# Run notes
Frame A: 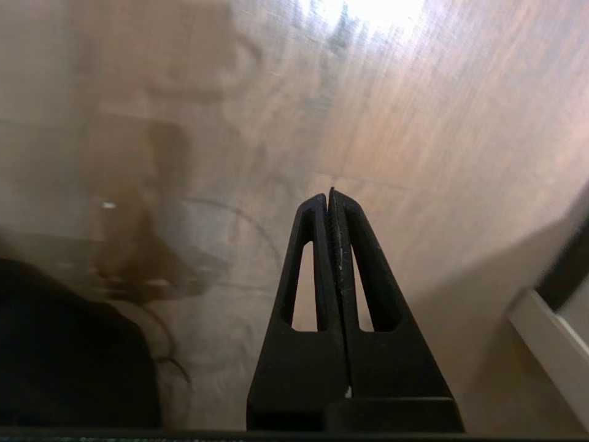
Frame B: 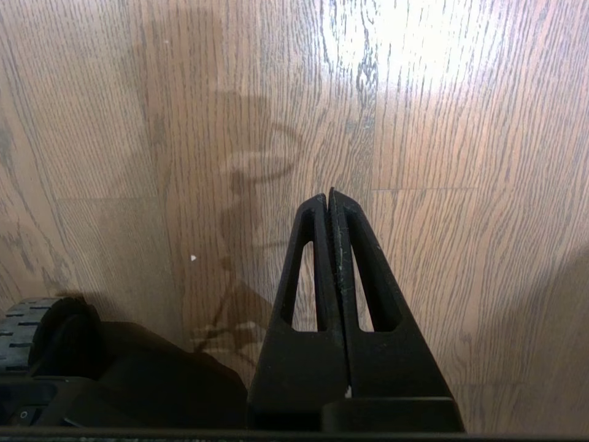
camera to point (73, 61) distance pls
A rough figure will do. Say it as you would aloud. Sixteen inches
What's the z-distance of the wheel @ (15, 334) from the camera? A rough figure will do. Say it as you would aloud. Seventeen inches
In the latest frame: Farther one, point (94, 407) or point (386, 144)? Point (386, 144)
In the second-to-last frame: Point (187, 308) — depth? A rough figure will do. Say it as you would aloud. Twenty-one inches
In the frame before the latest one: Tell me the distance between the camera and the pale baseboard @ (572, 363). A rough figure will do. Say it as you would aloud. Nineteen inches
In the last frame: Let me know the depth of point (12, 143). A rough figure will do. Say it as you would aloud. Seventeen inches
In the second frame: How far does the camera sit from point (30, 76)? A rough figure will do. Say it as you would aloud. Sixteen inches
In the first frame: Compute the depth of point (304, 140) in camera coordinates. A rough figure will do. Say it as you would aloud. Seventeen inches
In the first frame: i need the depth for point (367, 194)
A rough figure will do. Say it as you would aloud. Nineteen inches
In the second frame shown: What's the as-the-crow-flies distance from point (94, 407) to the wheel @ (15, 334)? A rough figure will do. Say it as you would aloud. Six inches
